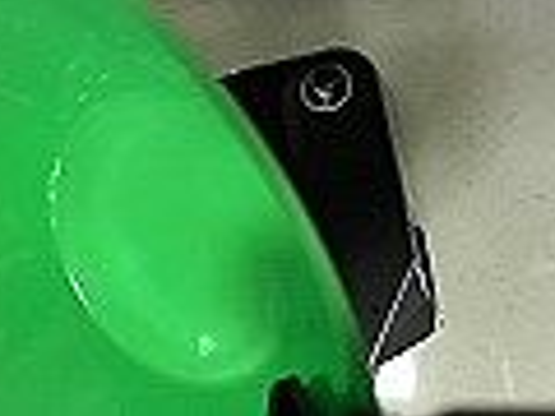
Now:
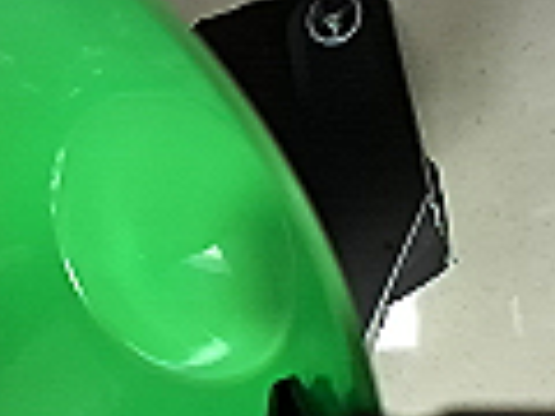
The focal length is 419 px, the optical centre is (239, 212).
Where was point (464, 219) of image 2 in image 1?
[452, 280]
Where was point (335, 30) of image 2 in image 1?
[326, 99]
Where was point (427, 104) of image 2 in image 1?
[415, 166]
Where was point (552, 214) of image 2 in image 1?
[540, 278]
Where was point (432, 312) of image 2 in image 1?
[423, 371]
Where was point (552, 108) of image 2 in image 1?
[537, 174]
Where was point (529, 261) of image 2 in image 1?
[519, 324]
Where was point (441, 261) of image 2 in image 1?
[427, 325]
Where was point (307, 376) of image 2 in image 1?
on the gripper
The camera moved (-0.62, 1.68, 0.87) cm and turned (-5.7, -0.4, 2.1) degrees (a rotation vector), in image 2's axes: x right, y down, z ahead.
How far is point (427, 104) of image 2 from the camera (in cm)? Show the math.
Same point in image 1: (415, 166)
Lens distortion: small
Without the rotation = (415, 166) rotated by (5.7, 0.4, -2.1) degrees = (419, 116)
Shift in y = 116 - 104 = 12 px
Pixels from centre = 116 - 212 = -96 px
Depth = (focal length * move down - pixels from centre * move ahead) / shift = (419 * 1.68 - (-96) * 0.87) / 12 = (703.92 - (-83.52)) / 12 = 787.44 / 12 = 65.6 cm
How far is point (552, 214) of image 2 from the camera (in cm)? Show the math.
Same point in image 1: (540, 278)
Lens distortion: small
Without the rotation = (540, 278) rotated by (5.7, 0.4, -2.1) degrees = (543, 225)
Shift in y = 225 - 214 = 11 px
Pixels from centre = 225 - 212 = 13 px
Depth = (focal length * move down - pixels from centre * move ahead) / shift = (419 * 1.68 - 13 * 0.87) / 11 = (703.92 - 11.31) / 11 = 692.61 / 11 = 63.0 cm
